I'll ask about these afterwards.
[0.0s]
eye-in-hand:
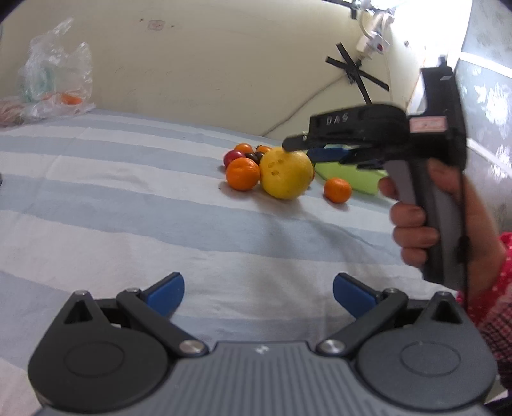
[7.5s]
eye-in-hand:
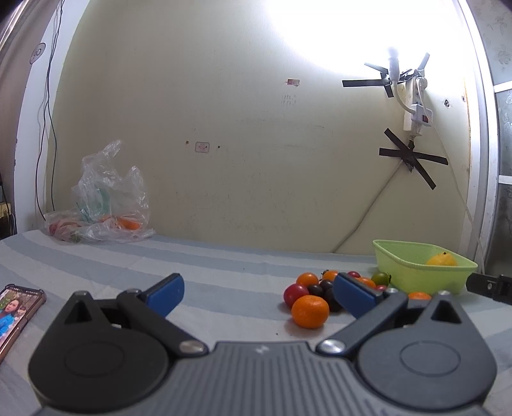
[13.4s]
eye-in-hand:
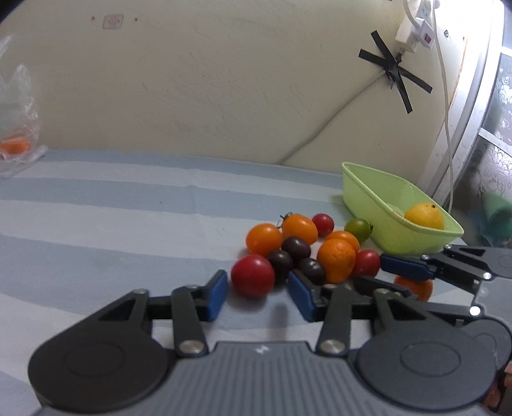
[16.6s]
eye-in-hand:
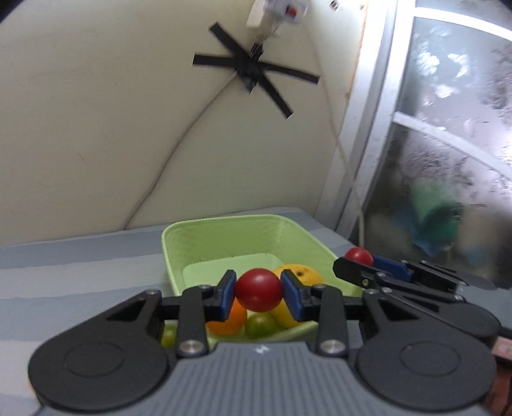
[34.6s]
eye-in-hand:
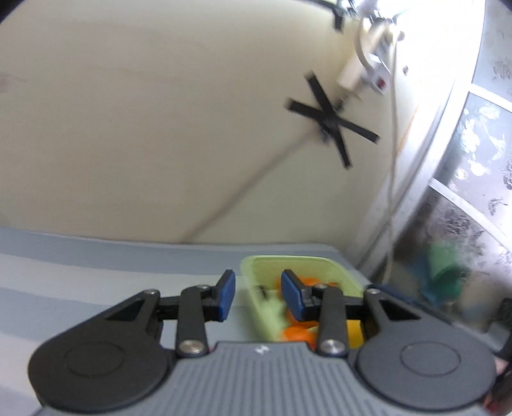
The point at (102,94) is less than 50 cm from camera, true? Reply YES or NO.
YES
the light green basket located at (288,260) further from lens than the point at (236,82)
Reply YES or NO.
YES
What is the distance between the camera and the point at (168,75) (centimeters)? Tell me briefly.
23.7 cm, roughly.
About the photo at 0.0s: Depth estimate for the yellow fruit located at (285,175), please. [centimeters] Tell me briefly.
Roughly 27.2 cm from the viewpoint.
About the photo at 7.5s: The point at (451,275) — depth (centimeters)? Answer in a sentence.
Its depth is about 27.3 cm.
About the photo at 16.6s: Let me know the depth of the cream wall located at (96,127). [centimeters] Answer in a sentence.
I'd estimate 23.7 cm.
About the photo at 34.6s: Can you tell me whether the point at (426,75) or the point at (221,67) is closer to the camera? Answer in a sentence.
Pretty sure it's the point at (221,67).
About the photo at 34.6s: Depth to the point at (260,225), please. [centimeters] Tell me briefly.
Maybe 44.2 cm.
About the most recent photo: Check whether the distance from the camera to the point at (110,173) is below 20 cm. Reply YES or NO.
NO
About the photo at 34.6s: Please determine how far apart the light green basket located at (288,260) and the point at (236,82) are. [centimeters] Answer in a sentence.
I get 26.1 cm.
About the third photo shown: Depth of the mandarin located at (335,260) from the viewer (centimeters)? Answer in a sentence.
I'd estimate 18.4 cm.
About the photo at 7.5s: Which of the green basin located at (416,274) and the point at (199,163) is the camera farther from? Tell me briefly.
The point at (199,163), I'd say.
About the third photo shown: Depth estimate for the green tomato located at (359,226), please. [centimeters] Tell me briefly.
Depth: 25.2 cm.
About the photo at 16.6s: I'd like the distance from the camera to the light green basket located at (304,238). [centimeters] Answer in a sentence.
I'd say 30.3 cm.
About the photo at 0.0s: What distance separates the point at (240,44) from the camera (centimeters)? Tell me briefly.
Approximately 44.0 cm.
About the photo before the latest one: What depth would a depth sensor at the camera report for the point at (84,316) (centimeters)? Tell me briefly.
Maybe 17.6 cm.
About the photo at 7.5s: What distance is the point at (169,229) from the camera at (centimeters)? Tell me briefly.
Looks like 56.7 cm.
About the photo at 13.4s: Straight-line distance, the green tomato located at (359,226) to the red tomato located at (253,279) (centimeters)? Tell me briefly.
Looks like 15.3 cm.
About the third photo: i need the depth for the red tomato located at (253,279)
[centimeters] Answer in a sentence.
That's 15.7 cm.
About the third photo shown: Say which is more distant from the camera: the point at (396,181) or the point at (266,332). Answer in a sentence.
The point at (396,181) is more distant.
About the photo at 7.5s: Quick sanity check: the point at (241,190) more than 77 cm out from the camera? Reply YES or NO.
NO
